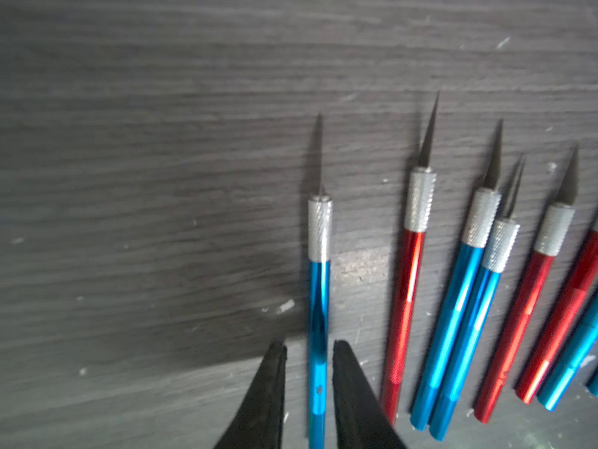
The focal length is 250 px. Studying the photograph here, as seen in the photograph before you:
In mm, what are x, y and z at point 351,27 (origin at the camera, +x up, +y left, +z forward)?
(52, -15, 69)

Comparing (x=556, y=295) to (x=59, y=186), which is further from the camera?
(x=556, y=295)

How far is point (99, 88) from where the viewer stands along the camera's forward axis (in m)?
0.064

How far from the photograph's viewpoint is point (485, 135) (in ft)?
0.289

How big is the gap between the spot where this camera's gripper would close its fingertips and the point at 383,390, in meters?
0.049

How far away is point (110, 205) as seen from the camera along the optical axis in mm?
73

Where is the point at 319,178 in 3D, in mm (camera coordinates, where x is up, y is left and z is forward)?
(14, -7, 81)

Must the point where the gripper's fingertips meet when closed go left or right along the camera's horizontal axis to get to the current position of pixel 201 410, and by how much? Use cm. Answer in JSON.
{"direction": "left", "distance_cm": 4.1}

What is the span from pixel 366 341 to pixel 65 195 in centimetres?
11.4

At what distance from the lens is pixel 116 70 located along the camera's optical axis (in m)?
0.063

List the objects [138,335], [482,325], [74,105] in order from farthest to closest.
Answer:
1. [482,325]
2. [138,335]
3. [74,105]

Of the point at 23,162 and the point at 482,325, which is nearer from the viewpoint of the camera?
the point at 23,162

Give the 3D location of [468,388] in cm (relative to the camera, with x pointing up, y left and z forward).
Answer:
(-8.2, -9.0, 13.4)

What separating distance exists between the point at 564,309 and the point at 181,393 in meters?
0.178

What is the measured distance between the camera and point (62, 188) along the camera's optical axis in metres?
0.069

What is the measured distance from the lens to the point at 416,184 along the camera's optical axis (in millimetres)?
84

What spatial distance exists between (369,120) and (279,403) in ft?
0.294

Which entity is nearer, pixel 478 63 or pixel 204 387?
pixel 478 63

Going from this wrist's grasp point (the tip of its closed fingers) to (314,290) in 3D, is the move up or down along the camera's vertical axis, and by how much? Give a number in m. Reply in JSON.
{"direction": "up", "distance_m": 0.026}

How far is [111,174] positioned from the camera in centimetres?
7.0

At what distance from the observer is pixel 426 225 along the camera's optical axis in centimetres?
8.9

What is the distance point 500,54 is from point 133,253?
13.2 cm

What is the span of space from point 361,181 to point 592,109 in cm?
9.8

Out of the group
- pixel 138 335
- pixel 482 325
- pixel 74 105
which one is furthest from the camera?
pixel 482 325

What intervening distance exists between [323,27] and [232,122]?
0.116 feet

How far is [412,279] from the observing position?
9.4 cm

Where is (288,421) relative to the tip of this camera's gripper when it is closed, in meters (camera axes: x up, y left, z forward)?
(-0.035, 0.007, 0.018)
